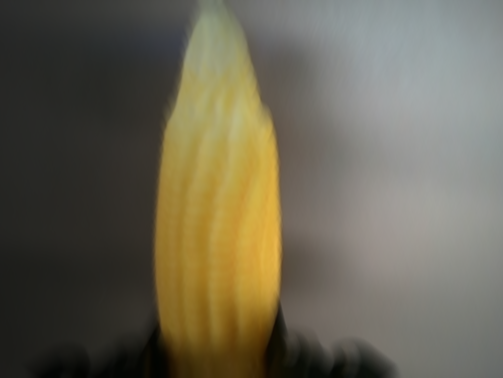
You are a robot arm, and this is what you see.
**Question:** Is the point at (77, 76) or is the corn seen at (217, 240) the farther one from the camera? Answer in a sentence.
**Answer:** For the point at (77, 76) versus the corn seen at (217, 240), the deeper object is the point at (77, 76).

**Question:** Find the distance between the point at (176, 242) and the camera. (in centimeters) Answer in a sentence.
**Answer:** The camera sees the point at (176, 242) at a depth of 11.0 cm.

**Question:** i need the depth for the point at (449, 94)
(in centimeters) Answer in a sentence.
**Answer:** The range from the camera to the point at (449, 94) is 13.6 cm.

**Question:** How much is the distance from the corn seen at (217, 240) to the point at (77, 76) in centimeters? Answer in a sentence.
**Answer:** The actual distance between the corn seen at (217, 240) and the point at (77, 76) is close to 9.4 cm.

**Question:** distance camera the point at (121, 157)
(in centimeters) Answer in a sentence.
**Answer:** From the lens, the point at (121, 157) is about 15.1 cm away.

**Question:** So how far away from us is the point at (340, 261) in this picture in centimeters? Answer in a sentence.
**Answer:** In this image, the depth of the point at (340, 261) is roughly 16.8 cm.

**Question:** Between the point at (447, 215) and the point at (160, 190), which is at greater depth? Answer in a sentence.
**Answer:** Of the two, the point at (447, 215) and the point at (160, 190), the farther is the point at (447, 215).

